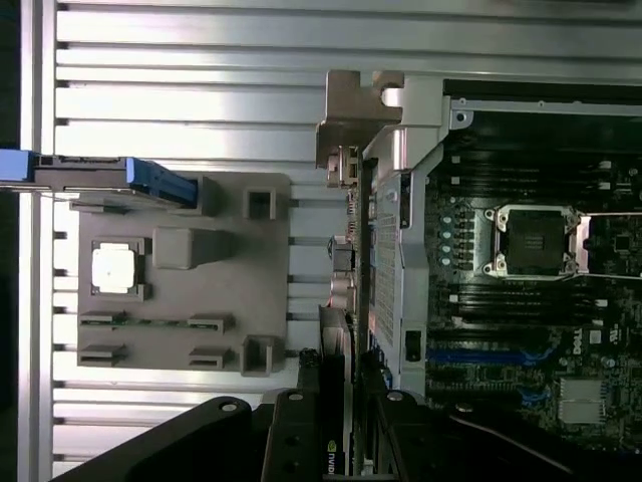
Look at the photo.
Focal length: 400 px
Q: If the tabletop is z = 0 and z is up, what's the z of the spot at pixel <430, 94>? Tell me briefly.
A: It's 6.3 in up.
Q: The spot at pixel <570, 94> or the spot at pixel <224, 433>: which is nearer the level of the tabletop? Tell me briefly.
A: It's the spot at pixel <570, 94>.
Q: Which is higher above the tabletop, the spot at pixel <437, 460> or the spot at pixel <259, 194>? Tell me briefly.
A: It's the spot at pixel <437, 460>.
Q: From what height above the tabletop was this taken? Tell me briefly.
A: It's 16.1 in up.
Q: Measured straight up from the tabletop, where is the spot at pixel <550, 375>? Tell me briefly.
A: Its height is 0.0 in.
